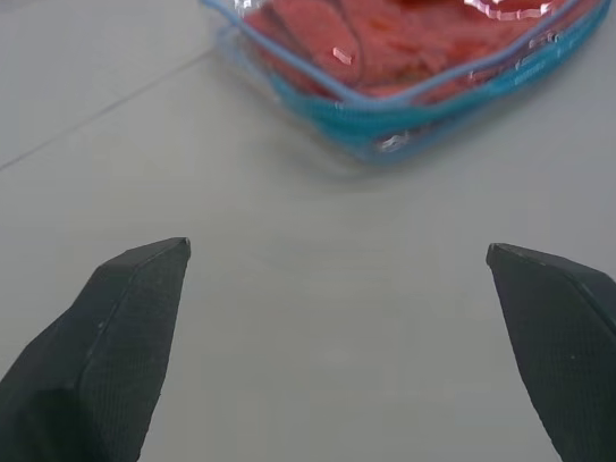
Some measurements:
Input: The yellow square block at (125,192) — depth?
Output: not in the image
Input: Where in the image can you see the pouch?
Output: (423,126)
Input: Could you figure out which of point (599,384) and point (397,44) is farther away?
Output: point (397,44)
